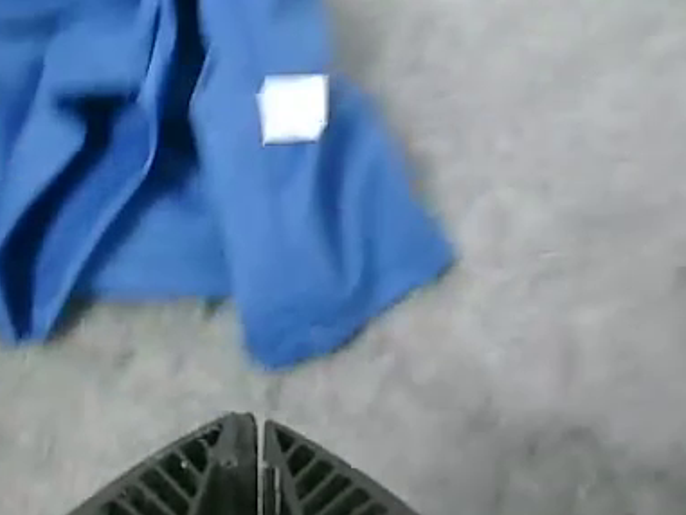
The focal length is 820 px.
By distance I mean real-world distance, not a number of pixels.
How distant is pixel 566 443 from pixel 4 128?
0.654 feet

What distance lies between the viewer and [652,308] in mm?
245

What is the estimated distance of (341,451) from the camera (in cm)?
22.8

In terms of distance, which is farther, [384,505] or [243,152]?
[243,152]

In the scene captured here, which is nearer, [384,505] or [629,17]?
[384,505]

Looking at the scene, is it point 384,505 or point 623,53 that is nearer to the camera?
point 384,505

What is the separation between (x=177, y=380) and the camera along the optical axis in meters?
0.233

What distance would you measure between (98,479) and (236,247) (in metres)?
0.076

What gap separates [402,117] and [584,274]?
7.5 centimetres

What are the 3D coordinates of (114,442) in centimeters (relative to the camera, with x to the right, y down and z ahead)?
(-6.5, 5.2, 22.6)

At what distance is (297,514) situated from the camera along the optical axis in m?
0.105

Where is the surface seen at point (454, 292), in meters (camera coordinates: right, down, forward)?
(0.033, 0.011, 0.246)

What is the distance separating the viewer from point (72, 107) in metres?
0.256

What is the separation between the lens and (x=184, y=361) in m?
0.236

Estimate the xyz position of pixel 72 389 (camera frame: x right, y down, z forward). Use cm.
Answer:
(-7.8, 3.8, 23.1)

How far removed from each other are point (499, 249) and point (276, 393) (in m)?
0.080

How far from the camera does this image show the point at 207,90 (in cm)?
24.8

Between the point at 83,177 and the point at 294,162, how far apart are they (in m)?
0.067

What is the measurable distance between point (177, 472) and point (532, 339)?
0.491 ft

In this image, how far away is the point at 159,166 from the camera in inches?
9.99

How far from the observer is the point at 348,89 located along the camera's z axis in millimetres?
266
